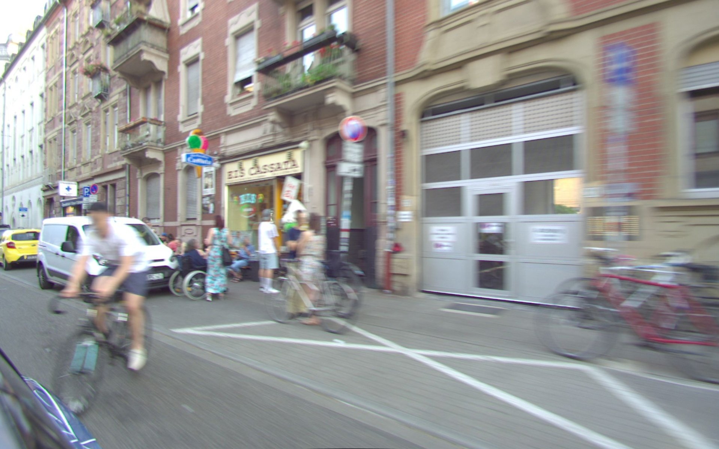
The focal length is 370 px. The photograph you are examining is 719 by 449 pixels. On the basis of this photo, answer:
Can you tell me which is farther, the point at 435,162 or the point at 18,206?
the point at 18,206

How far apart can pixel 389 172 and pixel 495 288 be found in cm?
320

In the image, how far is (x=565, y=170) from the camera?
6043mm

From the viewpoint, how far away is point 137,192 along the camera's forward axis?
15818 millimetres

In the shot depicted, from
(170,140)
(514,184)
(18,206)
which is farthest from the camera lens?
(18,206)

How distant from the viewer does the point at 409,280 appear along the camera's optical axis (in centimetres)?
735

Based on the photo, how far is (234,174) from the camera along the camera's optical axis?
11.4 metres

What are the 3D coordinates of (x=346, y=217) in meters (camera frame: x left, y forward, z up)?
(0.20, 10.07, 0.15)

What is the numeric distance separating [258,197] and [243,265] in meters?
1.95

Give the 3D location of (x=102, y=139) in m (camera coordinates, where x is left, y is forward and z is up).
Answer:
(12.47, 18.49, 4.06)

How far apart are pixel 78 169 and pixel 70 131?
282cm

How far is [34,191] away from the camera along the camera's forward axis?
27.6 metres

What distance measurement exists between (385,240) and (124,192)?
13917 millimetres

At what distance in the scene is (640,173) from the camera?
5.25m

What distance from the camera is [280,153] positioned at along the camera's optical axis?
10.0 meters

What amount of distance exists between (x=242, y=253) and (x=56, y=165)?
814 inches

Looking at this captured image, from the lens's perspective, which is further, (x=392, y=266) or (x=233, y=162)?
(x=233, y=162)

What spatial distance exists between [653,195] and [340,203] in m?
5.98

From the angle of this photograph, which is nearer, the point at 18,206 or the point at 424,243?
the point at 424,243

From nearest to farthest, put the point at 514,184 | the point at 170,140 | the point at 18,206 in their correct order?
the point at 514,184 < the point at 170,140 < the point at 18,206

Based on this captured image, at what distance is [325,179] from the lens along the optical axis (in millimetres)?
9292

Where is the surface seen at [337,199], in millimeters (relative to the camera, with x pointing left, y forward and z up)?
(404, 8990, 566)

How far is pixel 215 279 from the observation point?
7.61 m
